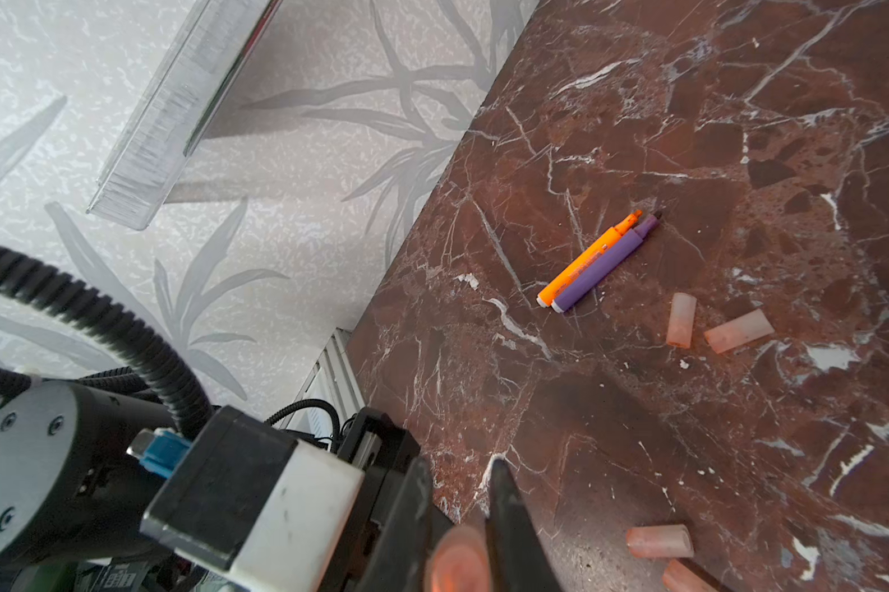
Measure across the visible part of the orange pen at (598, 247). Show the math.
Actual span ~ 12.3 cm
Edges: (539, 304), (639, 210)
Apparent span = sqrt((639 - 539)**2 + (304 - 210)**2) = 137 px
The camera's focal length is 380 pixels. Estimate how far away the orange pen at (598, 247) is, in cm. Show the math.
Distance from the camera = focal length * actual span / apparent span = 380 * 12.3 / 137 = 34.1 cm
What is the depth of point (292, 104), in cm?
59.2
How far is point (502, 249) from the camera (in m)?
0.475
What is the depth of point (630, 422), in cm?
28.8
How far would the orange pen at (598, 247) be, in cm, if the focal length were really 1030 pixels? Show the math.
Distance from the camera = focal length * actual span / apparent span = 1030 * 12.3 / 137 = 92.5 cm
